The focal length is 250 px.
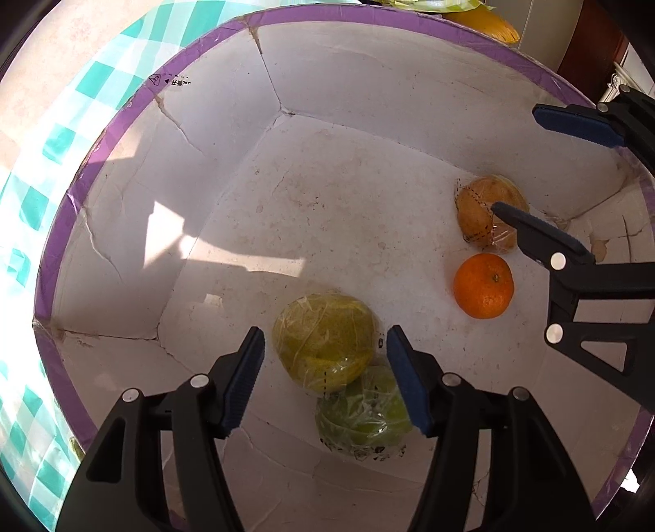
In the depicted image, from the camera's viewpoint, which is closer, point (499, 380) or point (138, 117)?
point (138, 117)

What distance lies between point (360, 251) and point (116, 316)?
17.8 centimetres

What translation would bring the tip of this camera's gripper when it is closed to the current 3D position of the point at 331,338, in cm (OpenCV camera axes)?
(0.3, -0.1, -1.1)

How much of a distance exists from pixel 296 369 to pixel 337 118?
0.643 ft

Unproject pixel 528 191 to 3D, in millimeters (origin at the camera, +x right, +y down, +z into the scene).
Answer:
(164, -63, 149)

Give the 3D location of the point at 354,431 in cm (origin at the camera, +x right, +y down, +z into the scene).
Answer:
(1.4, 8.2, 10.8)

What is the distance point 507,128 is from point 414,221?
99mm

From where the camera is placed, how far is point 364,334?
125 mm

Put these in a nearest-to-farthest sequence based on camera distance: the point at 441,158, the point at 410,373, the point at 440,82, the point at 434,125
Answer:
1. the point at 410,373
2. the point at 440,82
3. the point at 434,125
4. the point at 441,158

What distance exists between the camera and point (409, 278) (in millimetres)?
160

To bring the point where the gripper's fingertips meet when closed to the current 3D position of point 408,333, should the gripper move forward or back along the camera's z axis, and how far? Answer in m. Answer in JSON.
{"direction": "forward", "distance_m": 0.022}

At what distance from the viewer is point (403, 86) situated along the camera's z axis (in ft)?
0.439

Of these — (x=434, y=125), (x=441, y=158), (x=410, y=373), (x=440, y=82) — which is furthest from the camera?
(x=441, y=158)

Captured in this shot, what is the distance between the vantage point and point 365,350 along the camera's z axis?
12.3cm

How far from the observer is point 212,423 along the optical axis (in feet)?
0.197

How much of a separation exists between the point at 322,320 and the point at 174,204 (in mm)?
134

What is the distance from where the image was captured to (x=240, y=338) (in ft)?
0.536

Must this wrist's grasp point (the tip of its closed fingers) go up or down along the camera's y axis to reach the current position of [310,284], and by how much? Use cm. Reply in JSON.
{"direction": "up", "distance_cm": 2.4}

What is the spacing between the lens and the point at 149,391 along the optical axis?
107 mm

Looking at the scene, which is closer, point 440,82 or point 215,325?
point 440,82

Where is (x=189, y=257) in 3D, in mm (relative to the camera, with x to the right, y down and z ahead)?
(-111, -10, 183)

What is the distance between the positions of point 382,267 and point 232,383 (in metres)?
0.119

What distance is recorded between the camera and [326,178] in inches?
7.28

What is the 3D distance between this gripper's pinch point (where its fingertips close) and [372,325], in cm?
2.5

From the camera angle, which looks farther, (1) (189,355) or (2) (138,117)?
(1) (189,355)

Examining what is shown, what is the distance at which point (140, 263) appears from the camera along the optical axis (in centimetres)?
14.3

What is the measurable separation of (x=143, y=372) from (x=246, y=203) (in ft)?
0.478
